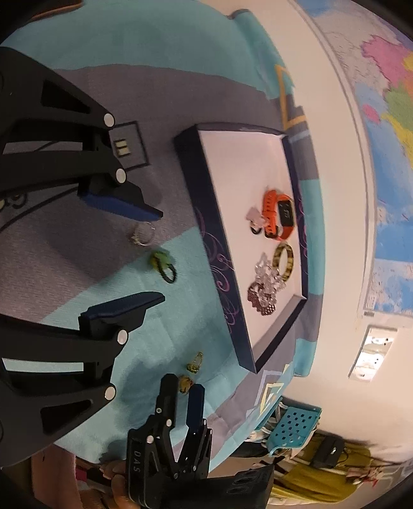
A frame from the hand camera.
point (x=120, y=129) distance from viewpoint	11 cm
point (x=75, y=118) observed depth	4 cm
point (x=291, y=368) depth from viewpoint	45 cm
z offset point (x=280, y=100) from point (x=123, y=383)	12 cm
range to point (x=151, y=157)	13 cm
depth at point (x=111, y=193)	7 cm
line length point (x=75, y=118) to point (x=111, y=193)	4 cm
